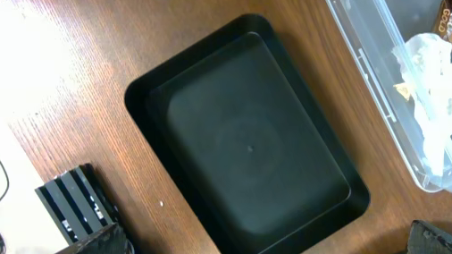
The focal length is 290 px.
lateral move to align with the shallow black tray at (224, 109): left: 5.7 centimeters
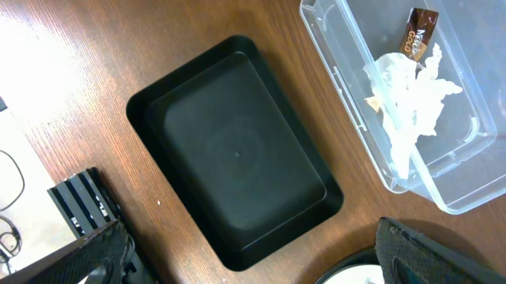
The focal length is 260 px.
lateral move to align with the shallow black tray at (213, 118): left: 5.7 centimeters
